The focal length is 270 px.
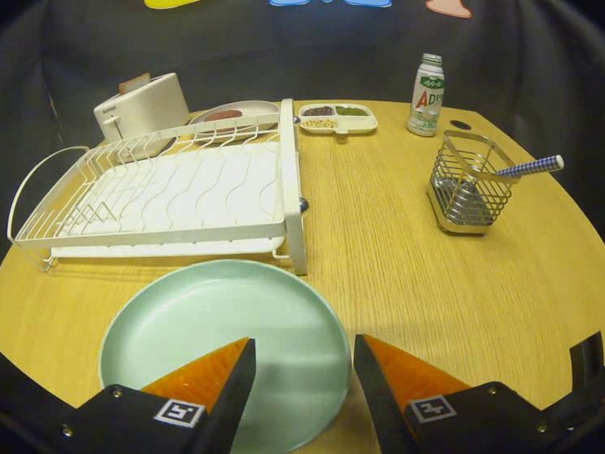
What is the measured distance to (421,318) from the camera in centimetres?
20.6

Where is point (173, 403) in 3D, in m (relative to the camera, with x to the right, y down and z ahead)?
(-0.044, 0.067, 0.062)

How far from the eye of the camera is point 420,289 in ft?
0.75

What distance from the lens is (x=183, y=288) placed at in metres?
0.23

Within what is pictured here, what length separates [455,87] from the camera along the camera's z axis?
26.34 inches

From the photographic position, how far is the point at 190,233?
0.22 meters

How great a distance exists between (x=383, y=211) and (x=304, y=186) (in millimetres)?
120

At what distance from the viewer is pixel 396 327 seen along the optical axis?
20.3 centimetres

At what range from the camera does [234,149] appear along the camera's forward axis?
1.463 ft

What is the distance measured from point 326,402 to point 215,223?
26.1 cm

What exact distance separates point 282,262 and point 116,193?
13.78 inches

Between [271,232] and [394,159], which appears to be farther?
[394,159]

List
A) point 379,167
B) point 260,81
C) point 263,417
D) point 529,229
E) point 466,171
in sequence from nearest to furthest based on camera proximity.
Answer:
point 263,417 → point 466,171 → point 529,229 → point 379,167 → point 260,81

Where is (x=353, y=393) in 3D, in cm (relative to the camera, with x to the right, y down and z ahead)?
(3.8, 14.3, 16.1)

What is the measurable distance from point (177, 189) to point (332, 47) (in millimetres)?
648

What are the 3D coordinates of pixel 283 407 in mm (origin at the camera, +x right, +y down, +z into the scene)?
(-14, 147, 150)

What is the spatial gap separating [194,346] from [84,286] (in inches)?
8.47

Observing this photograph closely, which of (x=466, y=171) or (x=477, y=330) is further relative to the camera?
(x=466, y=171)

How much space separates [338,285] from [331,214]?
11.3cm

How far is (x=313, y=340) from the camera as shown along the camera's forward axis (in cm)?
18.7

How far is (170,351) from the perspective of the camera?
0.19 meters

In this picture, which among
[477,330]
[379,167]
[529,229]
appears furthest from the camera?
[379,167]

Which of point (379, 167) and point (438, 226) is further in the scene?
point (379, 167)
